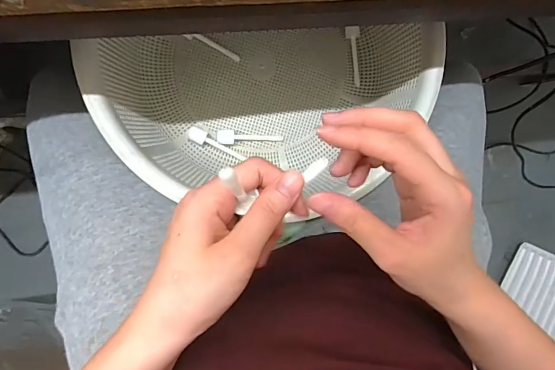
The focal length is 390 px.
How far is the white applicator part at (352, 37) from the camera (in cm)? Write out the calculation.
Edge pixels: (352, 26), (355, 86)
Real span ≈ 7.9 cm
Span in the image = √((355 − 352)² + (86 − 26)²) = 60 px
Distance from the camera = focal length × real span ÷ span in the image = 390 × 7.9 ÷ 60 = 51.4 cm
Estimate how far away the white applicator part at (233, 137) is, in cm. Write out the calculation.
Edge pixels: (215, 137), (283, 137)
Real span ≈ 8.5 cm
Span in the image = 283 − 215 = 68 px
Distance from the camera = focal length × real span ÷ span in the image = 390 × 8.5 ÷ 68 = 48.8 cm
